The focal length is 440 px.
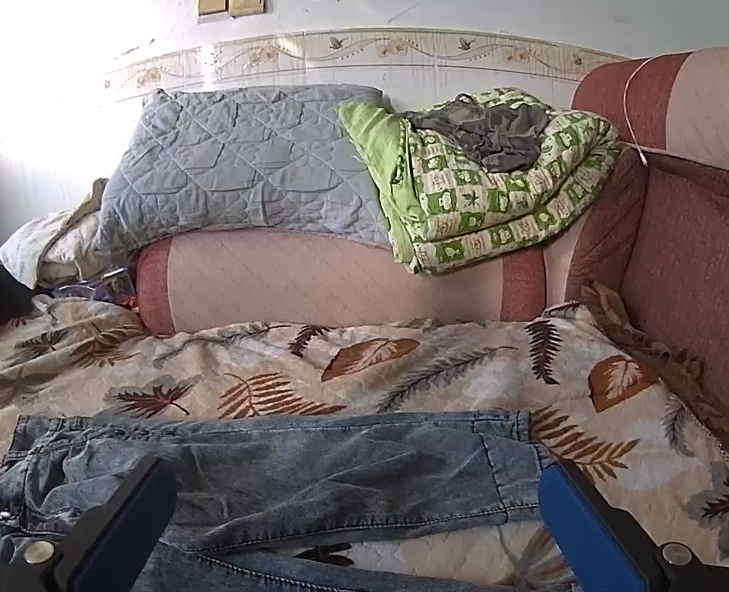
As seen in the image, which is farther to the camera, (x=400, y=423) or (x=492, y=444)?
(x=400, y=423)

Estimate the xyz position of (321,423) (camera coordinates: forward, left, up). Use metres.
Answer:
(0.492, 0.049, -0.148)

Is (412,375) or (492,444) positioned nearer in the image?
(492,444)

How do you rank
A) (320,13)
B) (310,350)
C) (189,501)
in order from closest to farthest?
(189,501)
(310,350)
(320,13)

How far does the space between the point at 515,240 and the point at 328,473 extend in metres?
0.51

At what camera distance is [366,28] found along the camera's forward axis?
0.90 m

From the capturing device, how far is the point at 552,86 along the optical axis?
935 millimetres

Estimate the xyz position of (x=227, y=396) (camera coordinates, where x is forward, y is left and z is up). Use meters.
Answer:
(0.567, 0.188, -0.137)

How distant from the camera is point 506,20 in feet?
2.90

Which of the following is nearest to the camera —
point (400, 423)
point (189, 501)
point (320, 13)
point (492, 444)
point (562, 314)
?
point (189, 501)

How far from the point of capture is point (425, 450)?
1.464 feet

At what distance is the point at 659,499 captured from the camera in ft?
1.13

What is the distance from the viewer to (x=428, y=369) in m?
0.62

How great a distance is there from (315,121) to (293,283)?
328 mm

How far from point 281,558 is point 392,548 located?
0.10 m

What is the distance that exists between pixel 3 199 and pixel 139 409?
1037 mm

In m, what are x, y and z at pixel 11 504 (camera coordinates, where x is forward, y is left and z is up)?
(0.303, 0.369, -0.208)

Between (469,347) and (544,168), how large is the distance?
330 mm

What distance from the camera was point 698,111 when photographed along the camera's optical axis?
47.4 cm

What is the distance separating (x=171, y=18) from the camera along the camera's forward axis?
86.5 cm

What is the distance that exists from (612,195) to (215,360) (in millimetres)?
772

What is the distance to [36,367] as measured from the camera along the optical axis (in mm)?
583

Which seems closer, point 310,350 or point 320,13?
point 310,350
